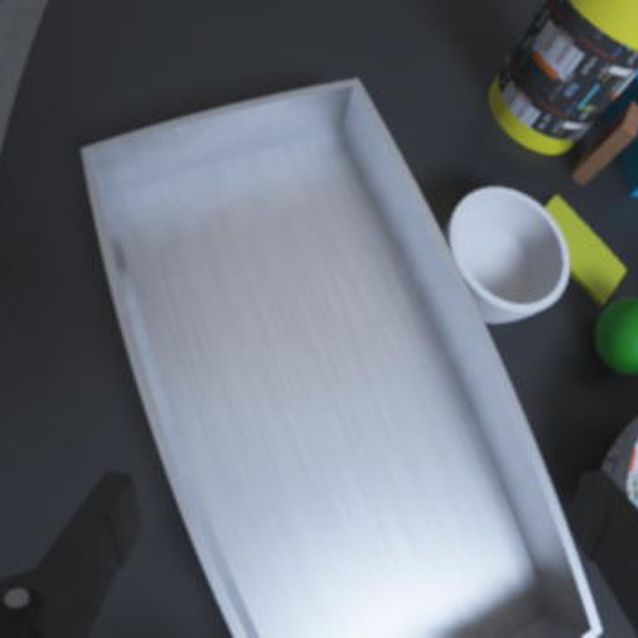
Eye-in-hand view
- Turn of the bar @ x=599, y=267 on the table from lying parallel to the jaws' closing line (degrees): 45
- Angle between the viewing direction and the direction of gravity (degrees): 18
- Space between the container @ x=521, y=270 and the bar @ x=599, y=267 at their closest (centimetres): 0.9
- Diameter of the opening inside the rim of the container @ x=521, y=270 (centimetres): 5.7
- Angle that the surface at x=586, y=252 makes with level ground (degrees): 0
